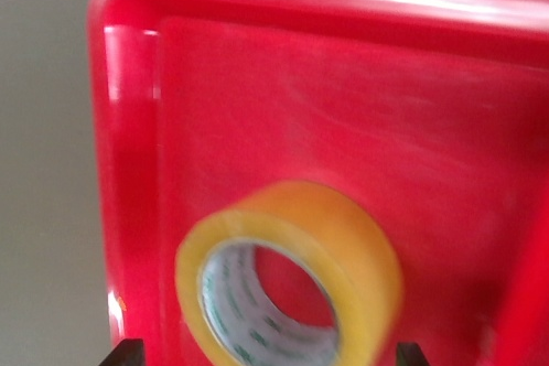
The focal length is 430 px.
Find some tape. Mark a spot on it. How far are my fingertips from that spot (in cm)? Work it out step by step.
Where the fingertips would meet: at (274, 352), depth ~ 16.4 cm
Tape: at (291, 297), depth ~ 26.4 cm
Forward = object depth - fingertip depth = 26.4 - 16.4 = 10.0 cm
Right of the fingertips ~ 0.4 cm
Down from the fingertips ~ 0.2 cm
Distance = sqrt(forward**2 + right**2 + down**2) = sqrt(10.0**2 + 0.4**2 + 0.2**2) = 10.0 cm
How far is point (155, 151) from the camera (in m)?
0.273
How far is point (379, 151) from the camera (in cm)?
20.7
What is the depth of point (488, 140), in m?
0.183
